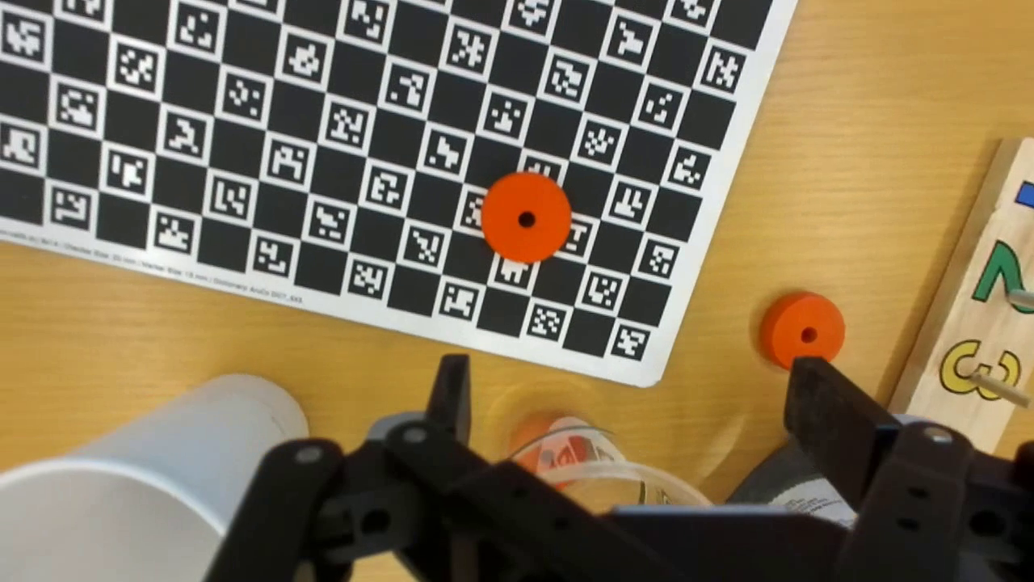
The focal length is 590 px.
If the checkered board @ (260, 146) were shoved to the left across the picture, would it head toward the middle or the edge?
The edge.
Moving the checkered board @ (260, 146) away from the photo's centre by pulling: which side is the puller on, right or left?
Left.
